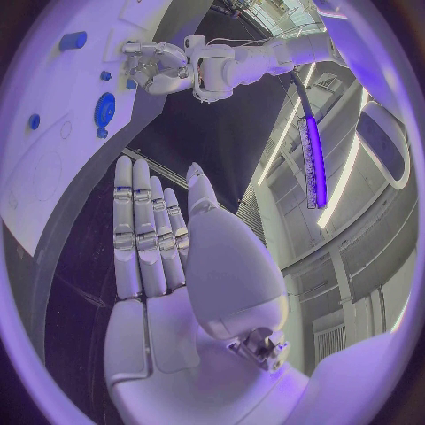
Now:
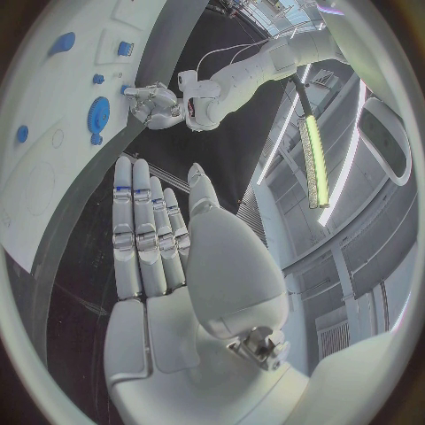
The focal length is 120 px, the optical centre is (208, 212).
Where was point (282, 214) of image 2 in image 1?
[281, 215]
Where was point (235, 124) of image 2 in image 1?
[237, 124]
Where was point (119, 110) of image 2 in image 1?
[125, 106]
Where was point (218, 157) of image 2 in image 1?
[219, 155]
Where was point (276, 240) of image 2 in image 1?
[275, 241]
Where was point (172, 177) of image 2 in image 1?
[172, 174]
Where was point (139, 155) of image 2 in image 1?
[141, 151]
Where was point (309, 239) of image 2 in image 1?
[308, 241]
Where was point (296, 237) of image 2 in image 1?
[295, 239]
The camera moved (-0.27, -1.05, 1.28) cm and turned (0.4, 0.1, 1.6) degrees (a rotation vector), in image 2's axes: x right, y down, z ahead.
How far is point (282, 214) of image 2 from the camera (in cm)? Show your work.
Match in image 1: (281, 215)
Lens distortion: too large to triangulate
Estimated depth ≈ 271.6 cm
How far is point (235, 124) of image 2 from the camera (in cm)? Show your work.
Match in image 1: (237, 124)
Lens distortion: too large to triangulate
Estimated depth ≈ 111.1 cm
